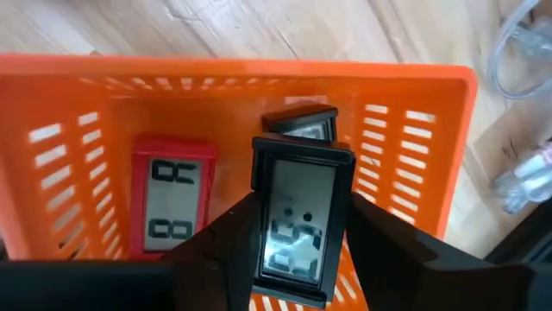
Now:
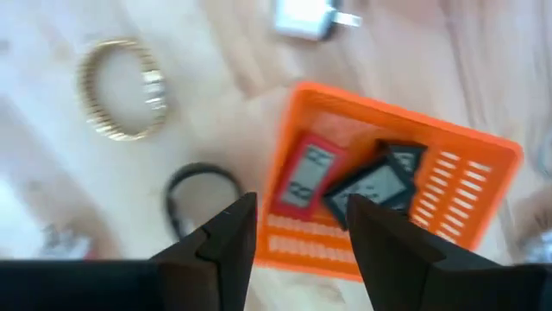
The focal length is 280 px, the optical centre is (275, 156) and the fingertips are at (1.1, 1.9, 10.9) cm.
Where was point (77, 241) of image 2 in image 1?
out of view
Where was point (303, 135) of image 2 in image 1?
[134, 145]
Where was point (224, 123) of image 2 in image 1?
out of view
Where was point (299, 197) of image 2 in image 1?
[172, 238]
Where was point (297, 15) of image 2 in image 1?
out of view
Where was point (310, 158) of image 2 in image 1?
[162, 178]
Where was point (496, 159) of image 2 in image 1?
[442, 98]
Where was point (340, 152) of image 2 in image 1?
[208, 153]
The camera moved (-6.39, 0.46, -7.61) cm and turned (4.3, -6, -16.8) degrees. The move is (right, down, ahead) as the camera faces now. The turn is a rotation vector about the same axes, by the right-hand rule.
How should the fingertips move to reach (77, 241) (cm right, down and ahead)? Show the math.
In image 1: out of view, so can't triangulate
Depth by eye: about 20.5 cm
Right of the camera: about -14.7 cm
Down from the camera: about 6.3 cm
Offset = (right, down, depth) - fingertips = (-14.7, 6.3, 20.5) - (1.1, 1.9, 10.9) = (-15.8, 4.4, 9.6) cm
Is that point where the fingertips would close? no
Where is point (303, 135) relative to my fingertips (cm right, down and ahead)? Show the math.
In image 1: (134, 145)
Lens distortion: small
Without the rotation = (134, 145) rotated by (-4.3, 6, 16.8) degrees = (175, 132)
Parallax in x = 175 - 303 = -128 px
Pixels from centre = 175 - 275 = -100 px
Depth = (focal length * move right - pixels from centre * move ahead) / parallax = (280 * (-6.39) - (-100) * (-7.61)) / (-128) = (-1789.2 - 761) / (-128) = -2550.2 / (-128) = 19.9 cm
Right of the camera = (x - centre x) * depth / focal length = (303 - 275) * 19.9 / 280 = 2.0 cm
Down from the camera = (y - centre y) * depth / focal length = (135 - 156) * 19.9 / 280 = -1.5 cm
Offset = (right, down, depth) - fingertips = (2.0, -1.5, 19.9) - (1.1, 1.9, 10.9) = (0.9, -3.4, 9.0) cm
Is that point where the fingertips would close? no
